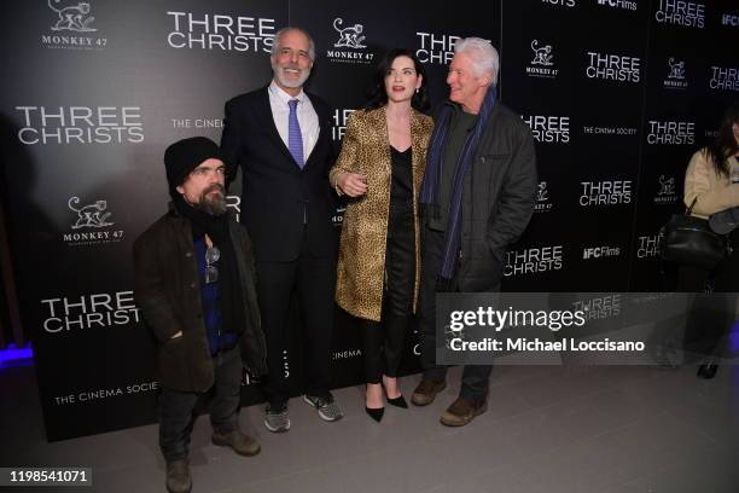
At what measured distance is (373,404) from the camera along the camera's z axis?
3.04m

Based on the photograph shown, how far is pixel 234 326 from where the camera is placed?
2375mm

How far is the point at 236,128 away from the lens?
261cm

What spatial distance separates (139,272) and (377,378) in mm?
1501

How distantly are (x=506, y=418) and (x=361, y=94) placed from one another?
83.7 inches

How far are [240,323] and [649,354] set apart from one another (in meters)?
3.12

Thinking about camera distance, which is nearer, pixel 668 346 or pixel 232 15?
pixel 232 15

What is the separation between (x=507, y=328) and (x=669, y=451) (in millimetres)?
1440

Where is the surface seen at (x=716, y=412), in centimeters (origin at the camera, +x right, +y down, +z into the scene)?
(207, 99, 307)

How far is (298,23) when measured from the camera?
292cm

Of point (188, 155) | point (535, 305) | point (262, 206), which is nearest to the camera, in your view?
point (188, 155)

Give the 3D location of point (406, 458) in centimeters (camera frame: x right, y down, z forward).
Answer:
(19, 109, 265)

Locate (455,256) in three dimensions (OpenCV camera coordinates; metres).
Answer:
(0.44, 0.05, 2.66)

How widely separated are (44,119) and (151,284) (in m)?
1.14

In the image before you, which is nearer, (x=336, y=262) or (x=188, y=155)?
(x=188, y=155)

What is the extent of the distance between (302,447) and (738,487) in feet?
6.96

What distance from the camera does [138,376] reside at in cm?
297

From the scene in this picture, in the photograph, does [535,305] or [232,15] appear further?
[535,305]

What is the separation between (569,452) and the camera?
2.70 m

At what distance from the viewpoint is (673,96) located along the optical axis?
168 inches

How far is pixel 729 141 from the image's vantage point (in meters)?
3.24

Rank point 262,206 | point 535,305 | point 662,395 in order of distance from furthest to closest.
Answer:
point 535,305
point 662,395
point 262,206

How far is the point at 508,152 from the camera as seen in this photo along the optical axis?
101 inches
